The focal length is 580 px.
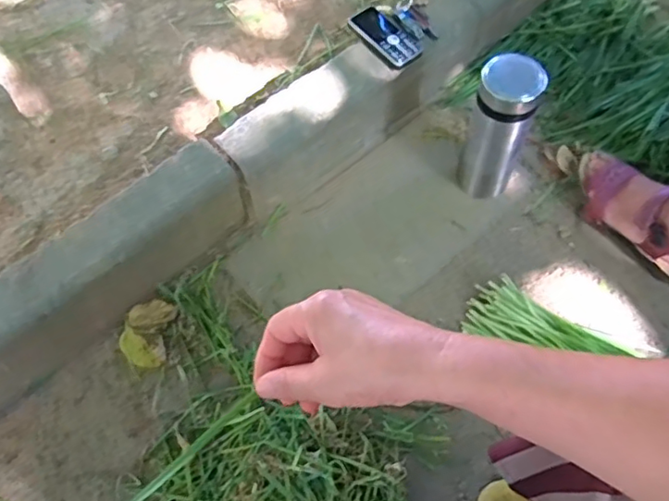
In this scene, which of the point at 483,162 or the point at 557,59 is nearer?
the point at 483,162

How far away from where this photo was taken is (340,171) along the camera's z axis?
1020 mm

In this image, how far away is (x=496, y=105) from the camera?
0.783 meters

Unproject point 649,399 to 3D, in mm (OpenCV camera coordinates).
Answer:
(159, 76, 299)

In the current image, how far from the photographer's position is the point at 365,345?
0.341 m

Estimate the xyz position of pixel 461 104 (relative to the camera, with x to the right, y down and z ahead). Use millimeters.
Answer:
(228, -263, 1054)

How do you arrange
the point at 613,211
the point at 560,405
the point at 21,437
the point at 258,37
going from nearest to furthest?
the point at 560,405
the point at 21,437
the point at 613,211
the point at 258,37

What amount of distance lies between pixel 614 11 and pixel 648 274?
553mm

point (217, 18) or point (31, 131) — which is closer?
point (31, 131)

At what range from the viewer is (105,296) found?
30.75 inches

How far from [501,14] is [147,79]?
63.3 cm

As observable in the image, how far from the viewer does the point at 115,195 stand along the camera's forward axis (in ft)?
2.684

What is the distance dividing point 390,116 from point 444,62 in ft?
0.464

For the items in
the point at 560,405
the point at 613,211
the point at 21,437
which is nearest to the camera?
the point at 560,405

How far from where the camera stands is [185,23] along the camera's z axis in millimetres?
1047

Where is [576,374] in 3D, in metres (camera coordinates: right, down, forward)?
(0.128, 0.066, 0.313)

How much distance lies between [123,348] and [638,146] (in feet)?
2.783

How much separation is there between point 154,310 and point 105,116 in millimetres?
335

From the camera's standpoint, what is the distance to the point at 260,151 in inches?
33.15

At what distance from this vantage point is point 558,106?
1029 millimetres

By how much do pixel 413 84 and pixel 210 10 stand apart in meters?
0.401

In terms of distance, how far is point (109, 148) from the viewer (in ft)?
2.938

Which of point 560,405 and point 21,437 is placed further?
point 21,437
